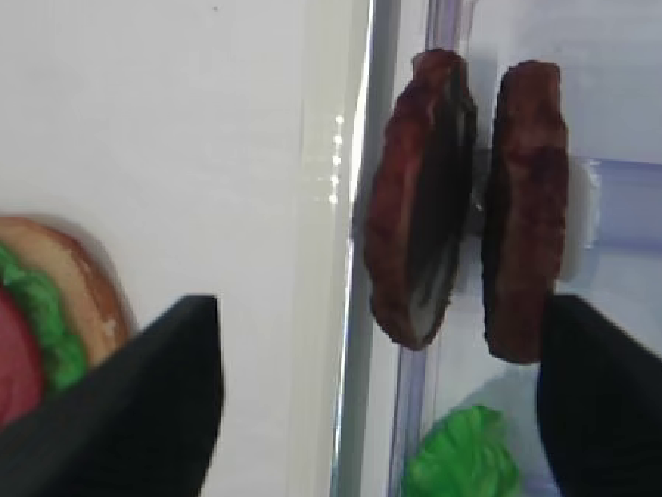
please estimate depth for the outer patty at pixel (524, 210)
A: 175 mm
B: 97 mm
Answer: A
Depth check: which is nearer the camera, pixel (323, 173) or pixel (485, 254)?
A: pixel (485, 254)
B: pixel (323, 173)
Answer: A
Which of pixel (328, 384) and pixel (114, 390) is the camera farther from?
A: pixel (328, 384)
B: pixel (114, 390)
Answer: A
